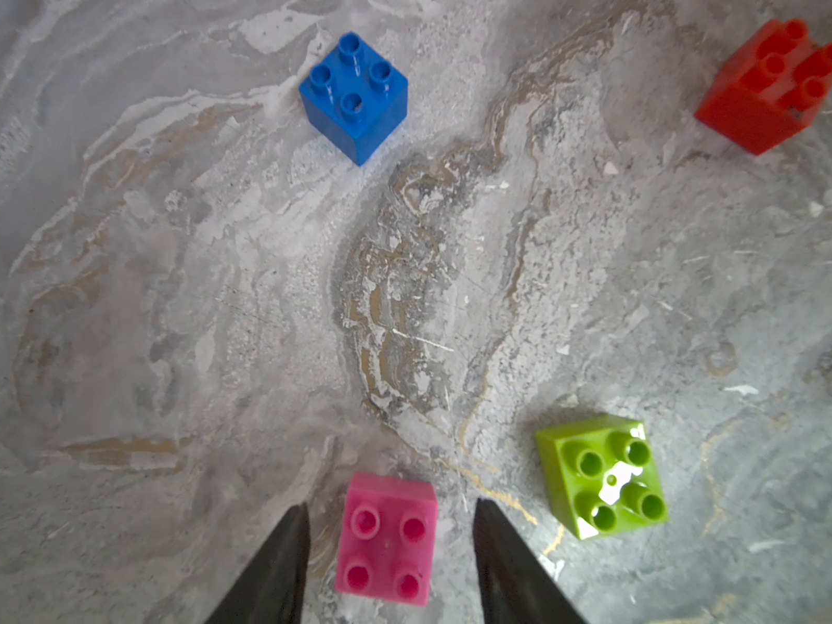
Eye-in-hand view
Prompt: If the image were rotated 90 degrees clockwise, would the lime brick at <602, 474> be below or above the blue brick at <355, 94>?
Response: below

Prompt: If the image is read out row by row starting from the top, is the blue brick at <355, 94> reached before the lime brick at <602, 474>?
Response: yes

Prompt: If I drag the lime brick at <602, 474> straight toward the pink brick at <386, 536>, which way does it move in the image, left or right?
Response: left

